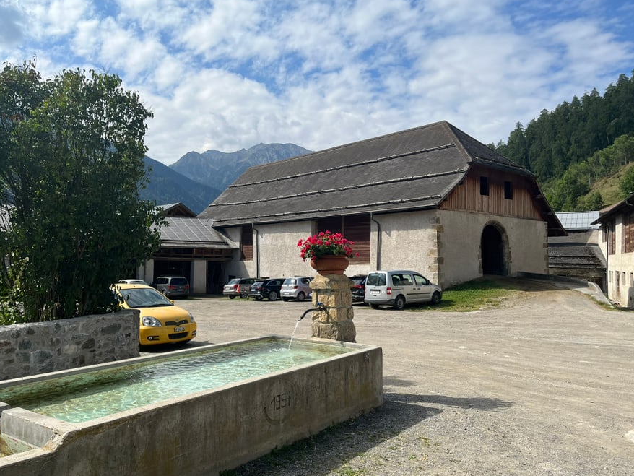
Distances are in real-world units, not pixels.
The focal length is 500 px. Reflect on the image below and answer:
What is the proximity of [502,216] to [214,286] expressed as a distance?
21.2 metres

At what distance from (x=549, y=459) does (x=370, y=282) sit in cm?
1731

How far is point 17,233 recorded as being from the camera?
768 cm

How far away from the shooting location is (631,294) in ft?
90.6

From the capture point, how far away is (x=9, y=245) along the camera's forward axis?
770 centimetres

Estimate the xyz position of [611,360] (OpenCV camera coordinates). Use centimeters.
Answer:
(628, 260, 1093)

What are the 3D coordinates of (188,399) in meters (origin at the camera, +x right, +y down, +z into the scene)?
(-1.12, 1.42, 4.41)

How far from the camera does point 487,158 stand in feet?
96.0

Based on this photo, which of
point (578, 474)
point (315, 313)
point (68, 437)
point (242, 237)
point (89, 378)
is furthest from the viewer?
point (242, 237)

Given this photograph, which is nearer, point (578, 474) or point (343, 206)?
point (578, 474)

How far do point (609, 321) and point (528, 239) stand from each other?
15.2 metres

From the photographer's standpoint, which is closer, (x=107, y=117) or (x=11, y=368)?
(x=11, y=368)

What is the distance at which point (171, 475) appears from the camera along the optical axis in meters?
4.22

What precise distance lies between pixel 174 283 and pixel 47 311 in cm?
2367

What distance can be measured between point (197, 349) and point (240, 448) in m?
2.70

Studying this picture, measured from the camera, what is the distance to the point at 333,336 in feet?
25.9

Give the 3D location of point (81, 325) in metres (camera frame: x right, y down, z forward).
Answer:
(-3.70, 1.37, 7.86)

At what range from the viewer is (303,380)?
5673 mm

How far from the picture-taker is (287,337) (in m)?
8.37

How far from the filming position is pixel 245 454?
493 cm

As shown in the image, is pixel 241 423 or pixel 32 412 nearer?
pixel 32 412

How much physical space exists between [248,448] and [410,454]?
170 cm

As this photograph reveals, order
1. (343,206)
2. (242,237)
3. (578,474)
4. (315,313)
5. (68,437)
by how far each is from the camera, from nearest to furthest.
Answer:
(68,437), (578,474), (315,313), (343,206), (242,237)
